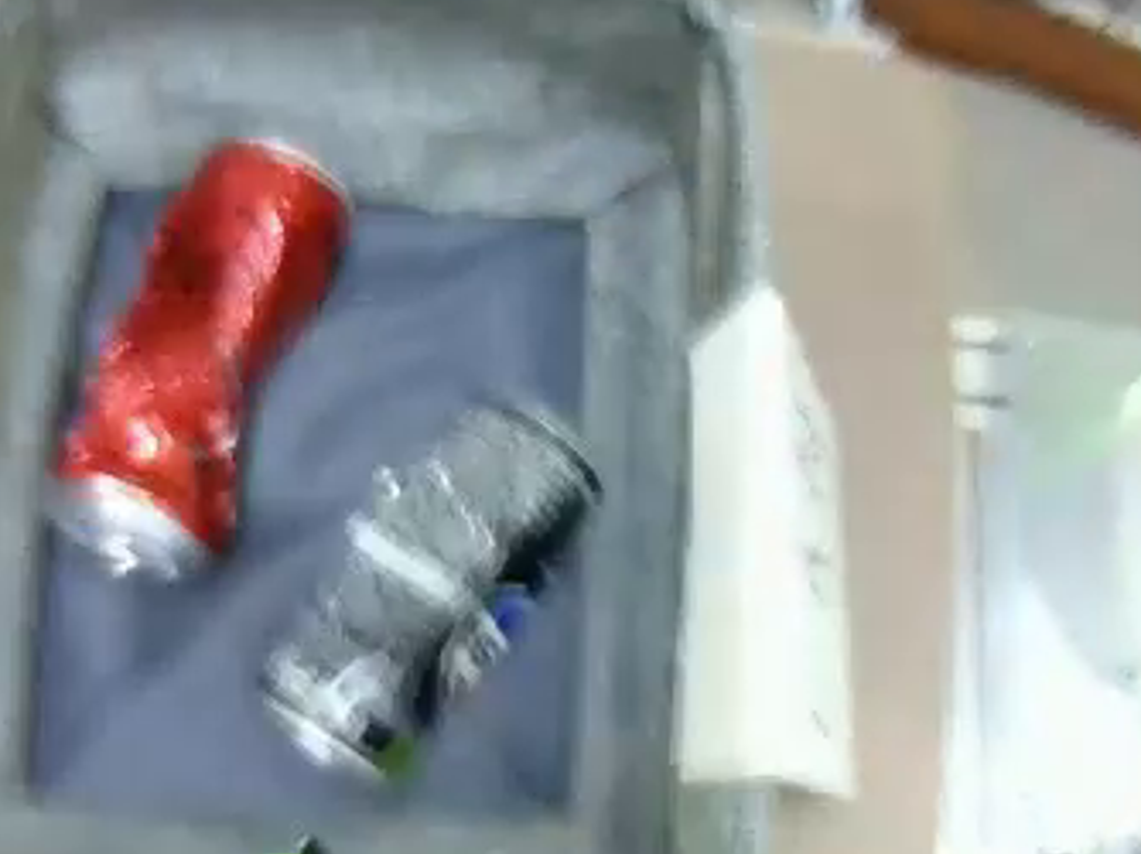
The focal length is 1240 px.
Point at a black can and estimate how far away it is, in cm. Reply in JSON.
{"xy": [459, 538], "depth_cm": 33.2}
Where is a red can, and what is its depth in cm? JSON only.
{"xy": [244, 247], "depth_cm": 33.9}
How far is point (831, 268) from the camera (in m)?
0.42
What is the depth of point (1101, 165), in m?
1.51
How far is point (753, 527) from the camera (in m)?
0.31
